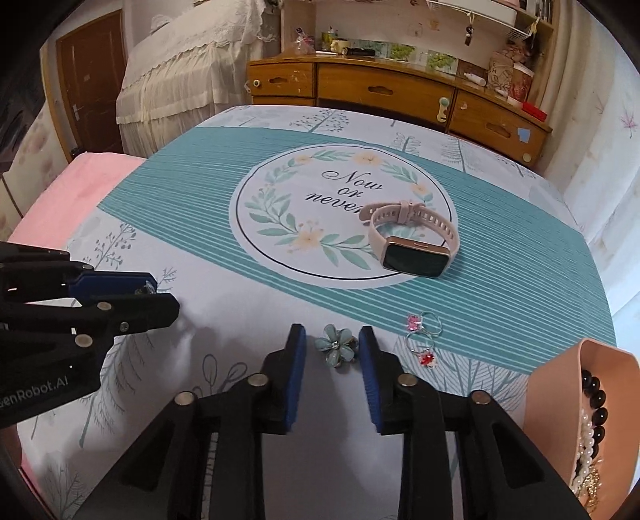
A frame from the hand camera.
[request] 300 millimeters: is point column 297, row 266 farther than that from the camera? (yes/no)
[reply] no
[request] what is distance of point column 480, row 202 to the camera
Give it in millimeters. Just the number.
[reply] 217
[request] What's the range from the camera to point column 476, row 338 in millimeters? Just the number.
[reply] 131
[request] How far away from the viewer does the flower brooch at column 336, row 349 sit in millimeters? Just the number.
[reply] 124
